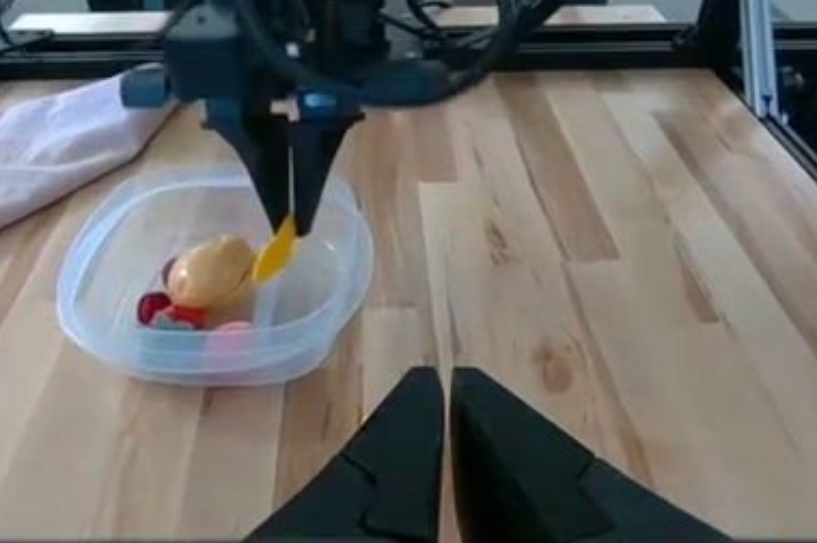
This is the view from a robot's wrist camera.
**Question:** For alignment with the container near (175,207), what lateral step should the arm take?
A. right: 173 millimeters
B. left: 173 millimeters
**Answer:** B

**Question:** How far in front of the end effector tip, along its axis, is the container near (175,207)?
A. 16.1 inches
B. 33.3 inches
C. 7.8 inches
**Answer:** A

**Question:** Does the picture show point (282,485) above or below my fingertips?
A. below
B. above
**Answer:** A

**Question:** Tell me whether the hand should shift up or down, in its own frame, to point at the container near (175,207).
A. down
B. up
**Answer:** A

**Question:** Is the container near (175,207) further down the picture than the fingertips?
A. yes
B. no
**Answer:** B

